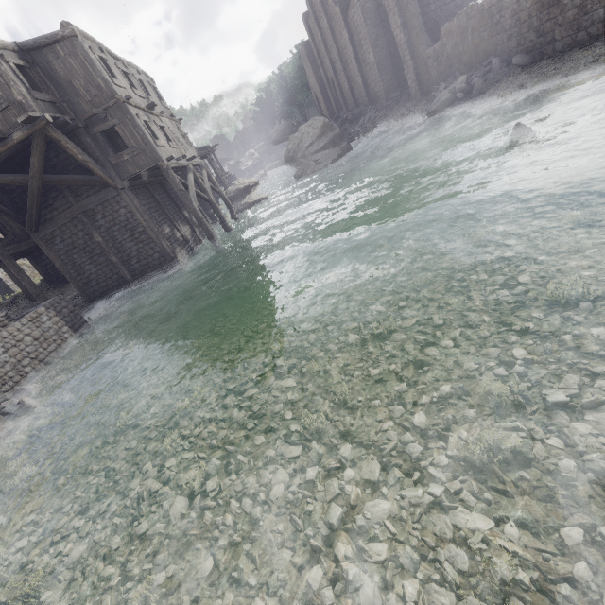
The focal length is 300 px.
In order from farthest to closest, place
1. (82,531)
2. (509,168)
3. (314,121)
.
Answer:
(314,121) → (509,168) → (82,531)

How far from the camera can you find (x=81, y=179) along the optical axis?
1335 centimetres

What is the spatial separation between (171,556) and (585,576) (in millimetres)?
3651

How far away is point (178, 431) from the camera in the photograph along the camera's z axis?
4.95 meters

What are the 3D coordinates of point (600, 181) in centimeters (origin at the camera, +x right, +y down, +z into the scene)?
(551, -223, 559)

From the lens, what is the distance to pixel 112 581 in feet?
10.7

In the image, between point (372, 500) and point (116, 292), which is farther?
point (116, 292)

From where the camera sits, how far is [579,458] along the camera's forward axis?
2516 millimetres

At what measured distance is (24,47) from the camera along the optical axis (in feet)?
39.3

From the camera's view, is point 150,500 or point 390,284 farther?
point 390,284

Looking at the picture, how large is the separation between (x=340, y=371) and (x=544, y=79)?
1495 centimetres

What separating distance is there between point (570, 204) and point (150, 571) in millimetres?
8361

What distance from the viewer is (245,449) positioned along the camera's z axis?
4066 millimetres

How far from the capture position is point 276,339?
242 inches

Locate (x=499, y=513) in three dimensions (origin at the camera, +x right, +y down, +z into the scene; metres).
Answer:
(1.59, 1.71, 2.44)

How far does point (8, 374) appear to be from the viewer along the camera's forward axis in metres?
9.05

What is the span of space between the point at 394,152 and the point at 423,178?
6.46 meters

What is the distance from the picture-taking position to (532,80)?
12.4m

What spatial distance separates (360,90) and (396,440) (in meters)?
38.6

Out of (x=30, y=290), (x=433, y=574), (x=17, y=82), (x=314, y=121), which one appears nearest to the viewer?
(x=433, y=574)

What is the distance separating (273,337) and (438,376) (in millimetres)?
3378

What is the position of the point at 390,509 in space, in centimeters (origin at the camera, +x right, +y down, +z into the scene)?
(81, 190, 277)

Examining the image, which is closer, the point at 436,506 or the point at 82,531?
the point at 436,506
